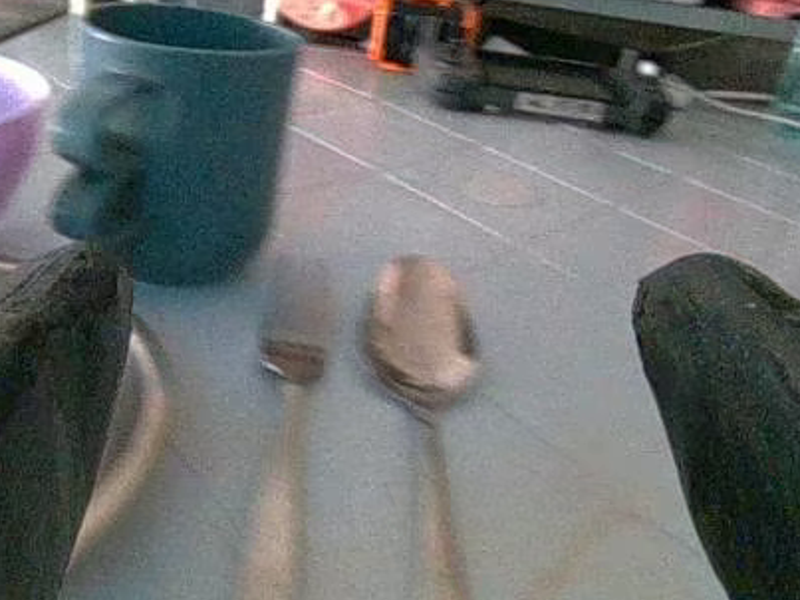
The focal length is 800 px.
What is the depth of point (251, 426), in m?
0.226
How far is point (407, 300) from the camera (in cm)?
27.3
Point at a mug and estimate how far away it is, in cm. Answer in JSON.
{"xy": [171, 122], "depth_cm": 24.9}
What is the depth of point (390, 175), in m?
0.438
